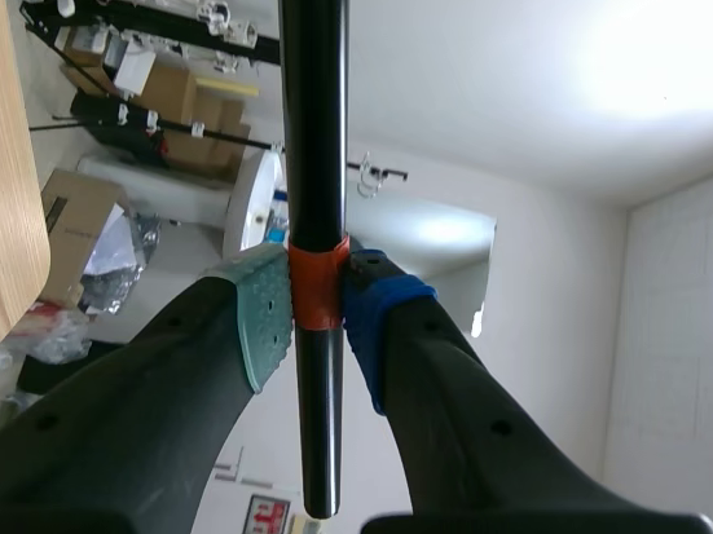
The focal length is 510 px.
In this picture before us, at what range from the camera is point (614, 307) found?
256.8cm

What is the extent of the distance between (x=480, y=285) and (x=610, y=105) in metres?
1.042

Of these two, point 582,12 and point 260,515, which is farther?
point 260,515

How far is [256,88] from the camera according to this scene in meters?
2.124

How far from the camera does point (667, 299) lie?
2.237 m

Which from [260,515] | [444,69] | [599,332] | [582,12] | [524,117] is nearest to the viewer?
[582,12]

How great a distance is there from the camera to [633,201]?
2.513 metres

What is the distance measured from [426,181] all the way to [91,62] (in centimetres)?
152.8

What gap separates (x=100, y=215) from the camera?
181.4cm

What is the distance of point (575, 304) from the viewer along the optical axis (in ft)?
8.355

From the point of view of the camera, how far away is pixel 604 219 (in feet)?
8.587

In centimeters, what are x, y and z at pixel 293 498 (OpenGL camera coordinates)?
(-28.4, -103.7, -229.6)

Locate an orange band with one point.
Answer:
[320, 285]

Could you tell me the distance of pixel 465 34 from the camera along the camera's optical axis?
1591 millimetres

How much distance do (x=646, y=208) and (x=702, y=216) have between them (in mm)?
394

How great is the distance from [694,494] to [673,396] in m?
0.378

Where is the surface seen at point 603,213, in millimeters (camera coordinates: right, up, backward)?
(1299, 279, -2620)

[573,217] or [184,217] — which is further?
[573,217]
